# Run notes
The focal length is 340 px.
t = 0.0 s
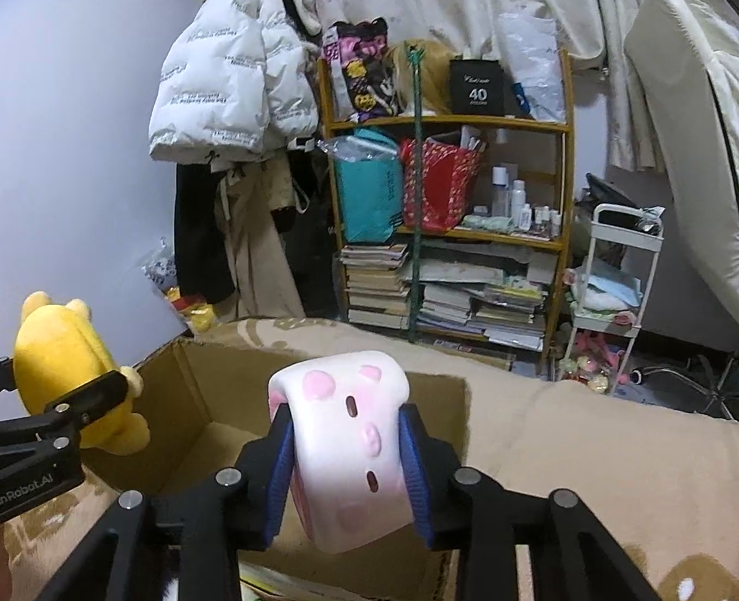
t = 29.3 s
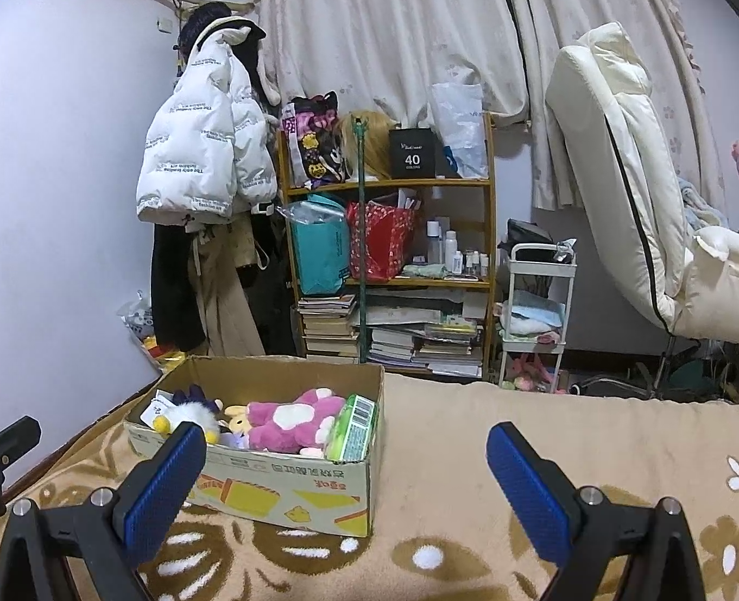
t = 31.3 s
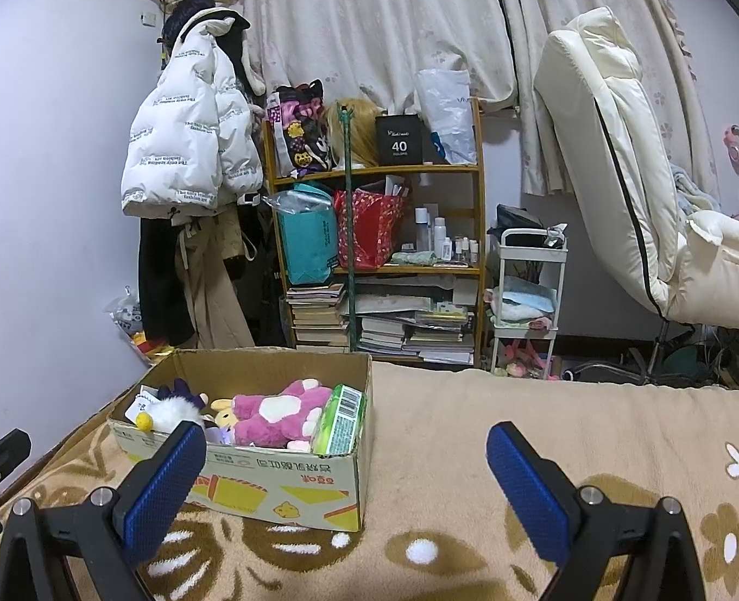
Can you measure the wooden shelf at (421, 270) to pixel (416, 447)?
76.7 centimeters

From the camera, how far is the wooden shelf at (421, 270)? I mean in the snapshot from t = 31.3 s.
107.1 centimeters

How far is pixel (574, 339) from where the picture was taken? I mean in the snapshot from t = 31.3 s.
127.1 centimeters

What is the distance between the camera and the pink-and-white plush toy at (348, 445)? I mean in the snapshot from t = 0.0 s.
9.9 centimeters

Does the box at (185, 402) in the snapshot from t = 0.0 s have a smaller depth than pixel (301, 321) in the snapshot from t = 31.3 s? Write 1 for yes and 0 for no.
1

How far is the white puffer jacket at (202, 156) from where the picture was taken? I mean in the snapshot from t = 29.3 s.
78.4 centimeters

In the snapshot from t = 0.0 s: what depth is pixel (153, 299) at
105.0 centimeters

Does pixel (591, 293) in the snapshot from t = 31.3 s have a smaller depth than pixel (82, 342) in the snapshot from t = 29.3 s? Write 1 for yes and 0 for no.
0

